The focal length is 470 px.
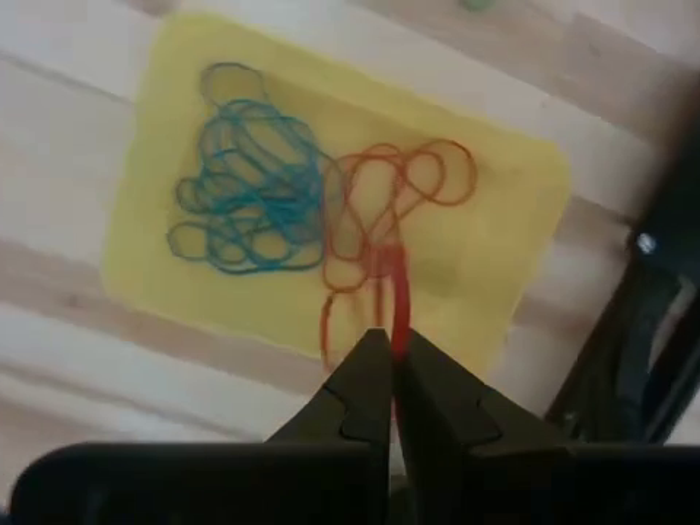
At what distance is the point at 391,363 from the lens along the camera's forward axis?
3.39 inches

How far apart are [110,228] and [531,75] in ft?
0.819

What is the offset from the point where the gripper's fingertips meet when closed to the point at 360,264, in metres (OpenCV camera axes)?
(-0.003, -0.018, 0.173)

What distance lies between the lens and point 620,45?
0.262m

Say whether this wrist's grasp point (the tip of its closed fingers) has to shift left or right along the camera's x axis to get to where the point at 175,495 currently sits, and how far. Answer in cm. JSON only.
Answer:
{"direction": "left", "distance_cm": 2.3}

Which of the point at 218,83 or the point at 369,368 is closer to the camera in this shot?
the point at 369,368

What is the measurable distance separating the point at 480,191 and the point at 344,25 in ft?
0.387

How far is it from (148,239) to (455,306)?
0.614ft

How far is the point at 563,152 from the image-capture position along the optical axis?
27.5 cm

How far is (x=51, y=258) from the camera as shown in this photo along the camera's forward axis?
265 millimetres

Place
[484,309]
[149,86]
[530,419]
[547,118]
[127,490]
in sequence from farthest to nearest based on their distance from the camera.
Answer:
[484,309] > [547,118] > [149,86] > [530,419] > [127,490]

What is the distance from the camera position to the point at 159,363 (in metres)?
0.288

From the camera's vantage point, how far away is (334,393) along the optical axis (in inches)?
2.86

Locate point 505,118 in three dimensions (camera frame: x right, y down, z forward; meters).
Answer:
(0.087, -0.081, 0.267)

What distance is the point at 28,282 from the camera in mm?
267

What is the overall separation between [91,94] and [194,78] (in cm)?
5.4

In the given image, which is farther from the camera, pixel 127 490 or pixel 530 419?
pixel 530 419

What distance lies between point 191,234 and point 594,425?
0.264 metres

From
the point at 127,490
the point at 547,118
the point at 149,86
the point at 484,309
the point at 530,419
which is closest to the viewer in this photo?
the point at 127,490

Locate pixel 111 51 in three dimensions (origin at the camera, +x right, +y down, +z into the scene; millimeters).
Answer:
(-122, -108, 239)

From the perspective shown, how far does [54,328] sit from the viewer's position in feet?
0.905

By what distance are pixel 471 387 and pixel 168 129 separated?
23.0 cm

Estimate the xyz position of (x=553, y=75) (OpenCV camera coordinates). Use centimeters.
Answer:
(11.3, -10.4, 26.3)

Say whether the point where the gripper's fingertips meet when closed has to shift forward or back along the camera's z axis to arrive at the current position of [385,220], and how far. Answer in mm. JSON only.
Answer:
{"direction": "forward", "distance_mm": 167}

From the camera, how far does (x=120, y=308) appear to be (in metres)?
0.276

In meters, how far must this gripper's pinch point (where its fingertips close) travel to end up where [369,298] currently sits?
0.179

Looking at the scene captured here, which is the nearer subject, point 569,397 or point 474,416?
point 474,416
